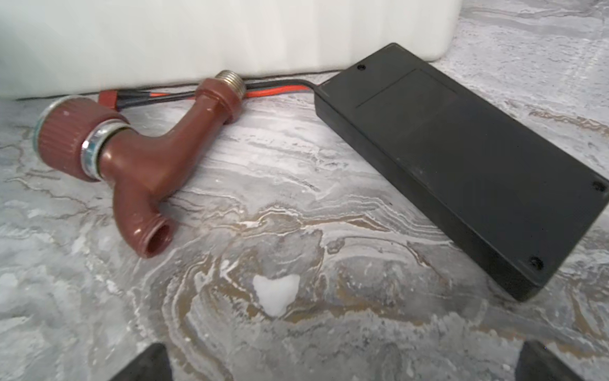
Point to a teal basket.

Not found

Can you see the flat black box? (yes/no)

Yes

how far away is the brown tap fitting at pixel [133, 159] from the camera in this shot

18.1cm

